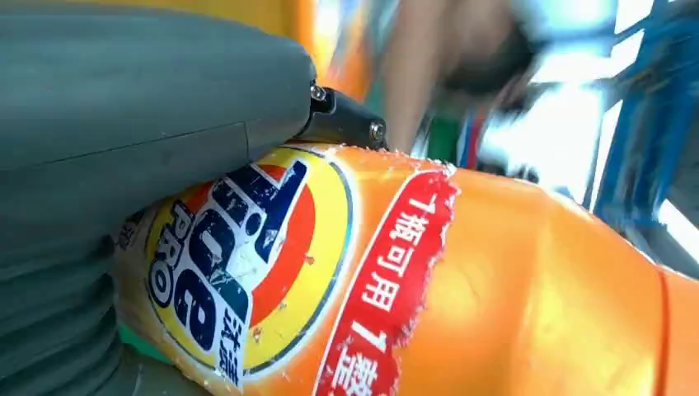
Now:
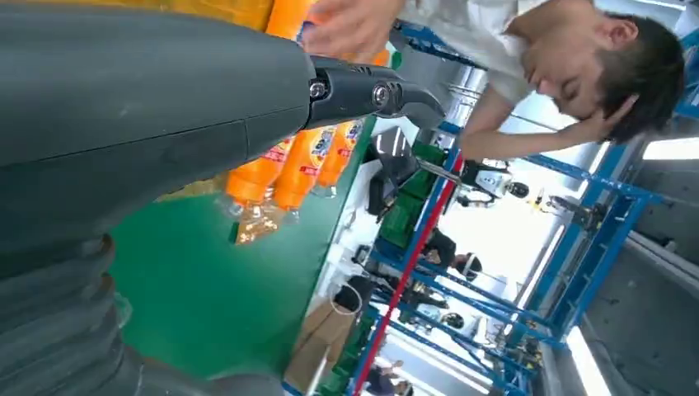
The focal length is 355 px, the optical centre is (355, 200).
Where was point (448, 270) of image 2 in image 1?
hidden
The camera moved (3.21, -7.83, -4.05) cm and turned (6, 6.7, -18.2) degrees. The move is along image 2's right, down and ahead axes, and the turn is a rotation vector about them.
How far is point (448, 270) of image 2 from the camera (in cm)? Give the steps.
Same point in image 1: hidden, so can't triangulate
Estimated depth ≈ 290.5 cm
